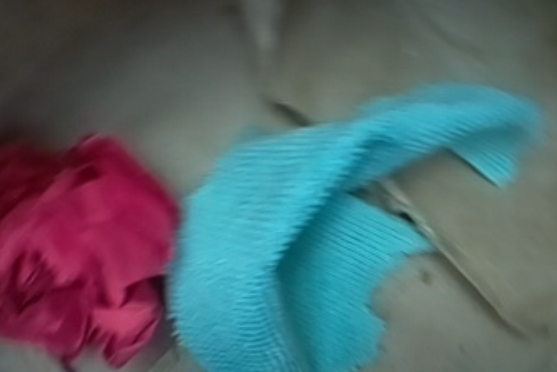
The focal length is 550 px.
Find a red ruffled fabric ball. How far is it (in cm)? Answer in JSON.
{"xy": [59, 249], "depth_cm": 12.0}
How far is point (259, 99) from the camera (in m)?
0.170
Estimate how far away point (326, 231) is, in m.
0.165
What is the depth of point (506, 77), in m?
0.170
